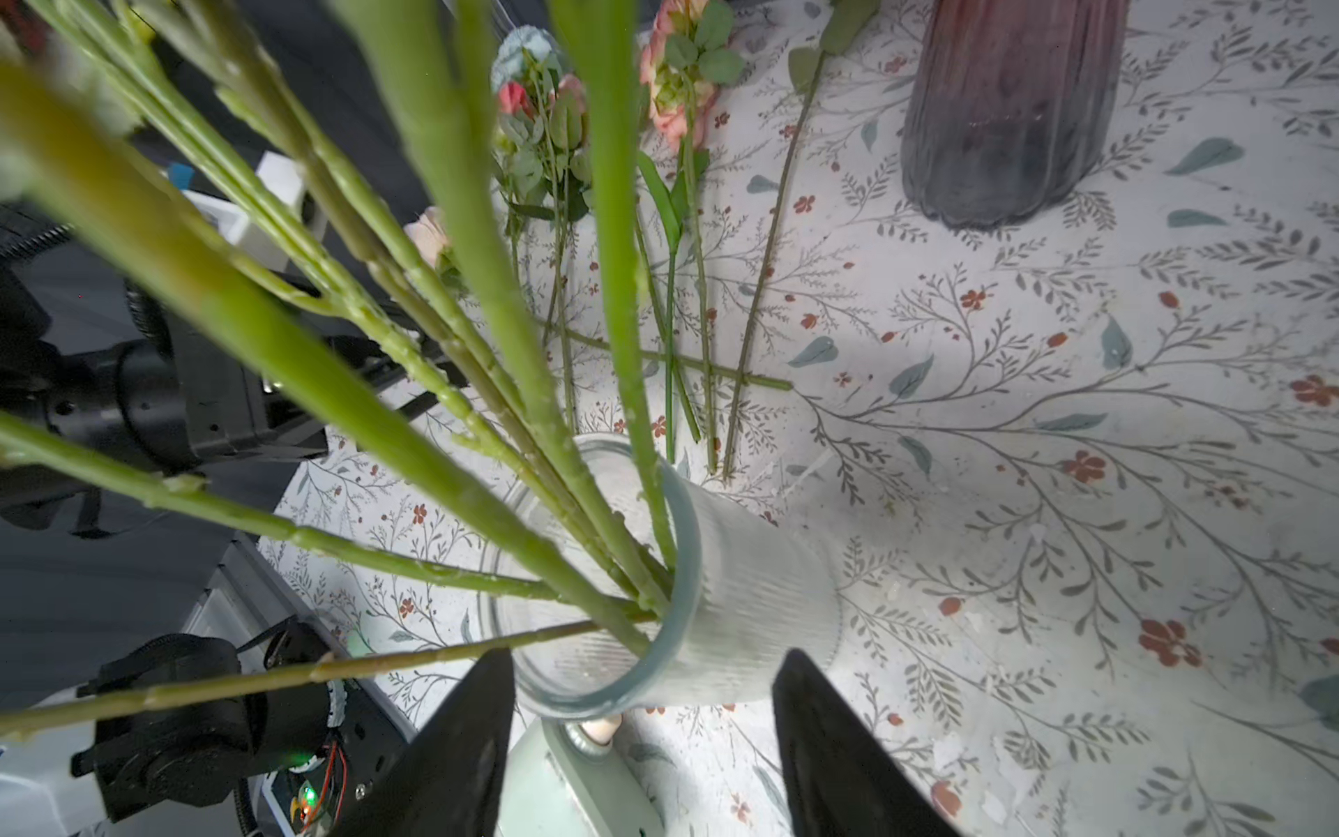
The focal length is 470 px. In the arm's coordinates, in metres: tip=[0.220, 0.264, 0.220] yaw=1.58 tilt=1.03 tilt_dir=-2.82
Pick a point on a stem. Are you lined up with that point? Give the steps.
Stem: at (690, 109)
Going straight down, the gripper lands at: (661, 675)
Gap right in the picture ≈ -0.025 m (measured parallel to the ground, though from here the point appears right of the landing spot)
Gap up in the picture ≈ 0.419 m
Picture right, in the arm's axes = (cos(yaw), sin(yaw)) = (cos(1.58), sin(1.58)) = (-0.009, 1.000)
Picture up, in the arm's axes = (-sin(yaw), cos(yaw)) = (-1.000, -0.009)
Move = gap right × picture right + gap up × picture up = -0.025 × (-0.009, 1.000) + 0.419 × (-1.000, -0.009) = (-0.419, -0.029) m
Goal = tip + move = (0.220, 0.264) + (-0.419, -0.029) = (-0.199, 0.235) m
Distance to move = √((-0.419)² + (-0.029)²) = 0.420 m
Lined up (within 0.02 m)? 0.420 ≥ 0.02, so no
